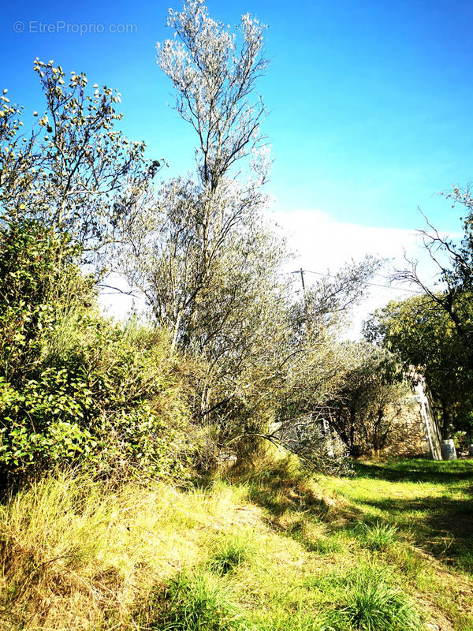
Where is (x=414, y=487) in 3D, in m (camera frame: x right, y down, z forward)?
(4.78, 4.61, 9.47)

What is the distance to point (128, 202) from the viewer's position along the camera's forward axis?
682 centimetres

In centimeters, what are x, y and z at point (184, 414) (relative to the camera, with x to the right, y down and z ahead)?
(-83, 159, 566)

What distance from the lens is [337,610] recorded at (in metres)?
3.28

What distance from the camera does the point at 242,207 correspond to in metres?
7.63

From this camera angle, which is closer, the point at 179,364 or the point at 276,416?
the point at 179,364

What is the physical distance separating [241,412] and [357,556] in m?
3.26

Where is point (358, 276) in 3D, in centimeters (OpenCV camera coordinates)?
(303, -97, 875)

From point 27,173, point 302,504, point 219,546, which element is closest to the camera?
point 219,546

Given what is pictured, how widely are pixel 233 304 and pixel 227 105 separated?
15.4 feet

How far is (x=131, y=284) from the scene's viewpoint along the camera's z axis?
7.32 m

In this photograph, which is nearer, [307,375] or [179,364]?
[179,364]

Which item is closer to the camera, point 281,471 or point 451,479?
point 281,471

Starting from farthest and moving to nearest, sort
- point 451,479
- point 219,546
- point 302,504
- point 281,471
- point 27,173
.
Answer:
point 451,479 → point 281,471 → point 302,504 → point 27,173 → point 219,546

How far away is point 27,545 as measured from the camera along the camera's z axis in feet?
10.2

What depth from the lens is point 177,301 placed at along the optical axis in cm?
723

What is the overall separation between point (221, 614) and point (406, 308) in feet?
35.6

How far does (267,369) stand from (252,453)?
2.22m

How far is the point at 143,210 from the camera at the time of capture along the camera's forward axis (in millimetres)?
7145

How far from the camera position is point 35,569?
9.78 feet

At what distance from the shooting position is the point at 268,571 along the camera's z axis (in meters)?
3.95

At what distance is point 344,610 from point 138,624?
185 cm

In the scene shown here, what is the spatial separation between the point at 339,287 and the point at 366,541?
215 inches
